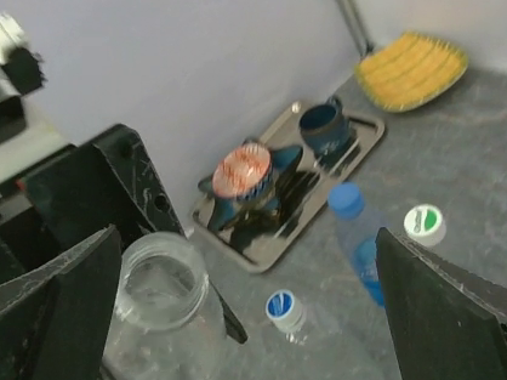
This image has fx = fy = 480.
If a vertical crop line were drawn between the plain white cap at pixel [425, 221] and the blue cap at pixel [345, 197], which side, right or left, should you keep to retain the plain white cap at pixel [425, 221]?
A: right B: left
A: right

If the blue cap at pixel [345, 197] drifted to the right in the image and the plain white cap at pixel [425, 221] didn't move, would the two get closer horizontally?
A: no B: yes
B: yes

